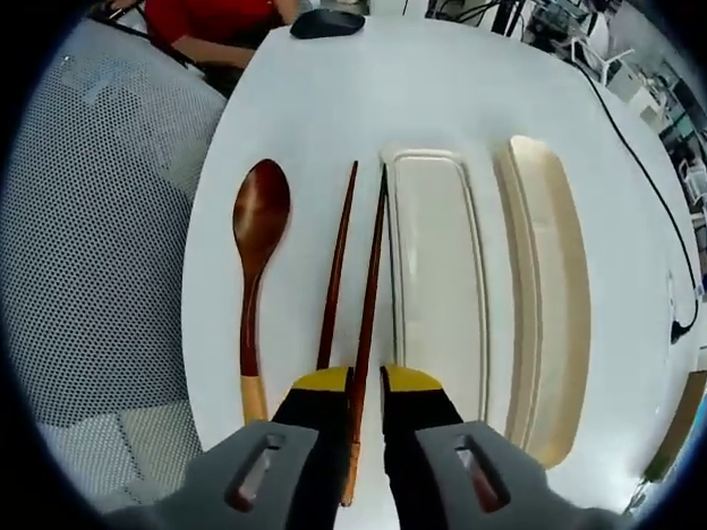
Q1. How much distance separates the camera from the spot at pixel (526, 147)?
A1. 0.125 m

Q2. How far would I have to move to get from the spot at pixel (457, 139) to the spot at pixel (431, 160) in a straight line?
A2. 0.034 m

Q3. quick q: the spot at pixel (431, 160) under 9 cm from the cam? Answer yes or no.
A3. no

